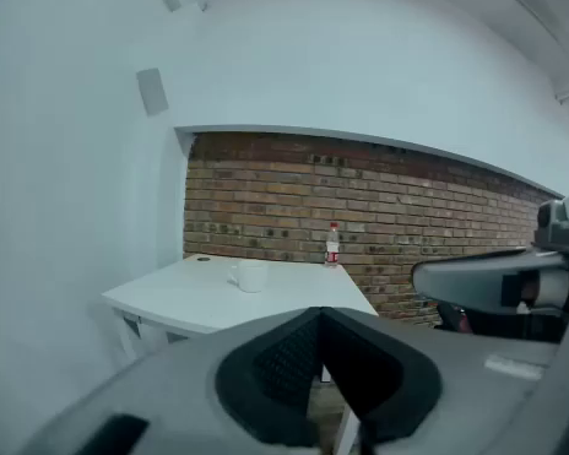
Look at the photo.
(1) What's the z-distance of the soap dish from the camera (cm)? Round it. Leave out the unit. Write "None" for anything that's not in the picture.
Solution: None
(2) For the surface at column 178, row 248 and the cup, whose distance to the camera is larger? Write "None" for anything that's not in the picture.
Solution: surface at column 178, row 248
